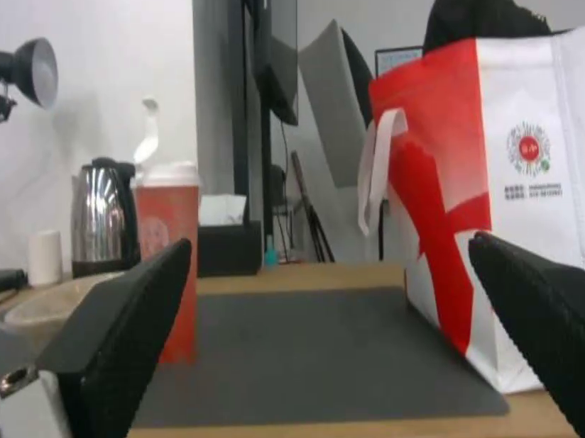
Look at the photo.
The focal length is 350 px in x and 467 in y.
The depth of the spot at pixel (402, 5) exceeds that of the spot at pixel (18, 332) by one hundred one inches.
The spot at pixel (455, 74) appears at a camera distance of fifteen inches.
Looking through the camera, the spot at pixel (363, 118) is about seventy-two inches away.
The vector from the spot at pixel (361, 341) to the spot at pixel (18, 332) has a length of sixteen inches.
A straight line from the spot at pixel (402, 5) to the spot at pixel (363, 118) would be sixty-four inches long.
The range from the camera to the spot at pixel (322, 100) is eighty inches.
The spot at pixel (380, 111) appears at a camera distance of seventeen inches.
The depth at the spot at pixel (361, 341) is nineteen inches.
